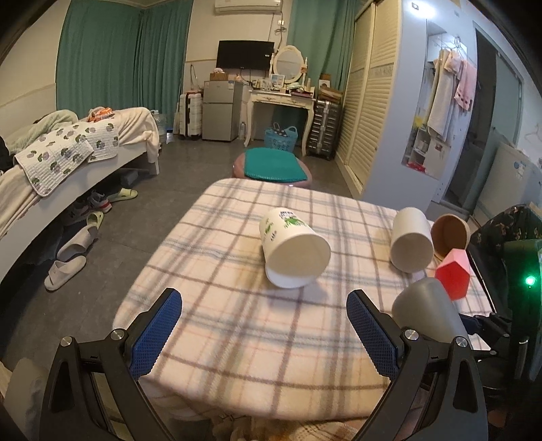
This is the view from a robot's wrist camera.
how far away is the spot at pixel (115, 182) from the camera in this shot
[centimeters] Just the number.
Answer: 132.4
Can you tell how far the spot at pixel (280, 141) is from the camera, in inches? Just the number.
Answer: 72.5
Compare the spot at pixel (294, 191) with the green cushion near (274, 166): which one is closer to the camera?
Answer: spot at pixel (294, 191)
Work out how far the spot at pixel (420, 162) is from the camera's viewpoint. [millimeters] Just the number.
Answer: 1122
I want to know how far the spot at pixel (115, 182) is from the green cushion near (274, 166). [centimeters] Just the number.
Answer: 142.0
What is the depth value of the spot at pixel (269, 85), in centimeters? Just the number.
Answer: 209.6
